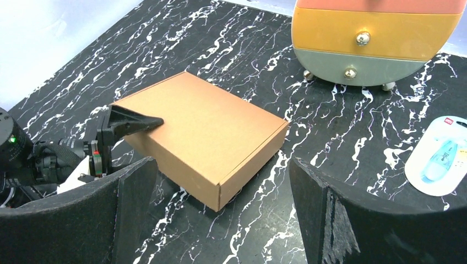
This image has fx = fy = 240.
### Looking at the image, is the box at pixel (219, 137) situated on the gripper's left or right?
left

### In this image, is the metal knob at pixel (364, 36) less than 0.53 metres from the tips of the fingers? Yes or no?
Yes

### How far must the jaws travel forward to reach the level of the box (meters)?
0.154

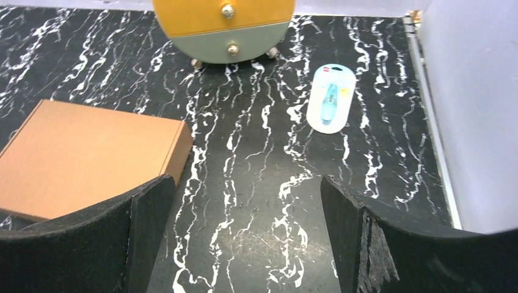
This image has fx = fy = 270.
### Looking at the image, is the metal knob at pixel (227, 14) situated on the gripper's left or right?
left

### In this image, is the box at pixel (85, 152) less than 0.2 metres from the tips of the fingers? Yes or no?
No

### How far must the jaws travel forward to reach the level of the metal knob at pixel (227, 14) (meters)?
0.355

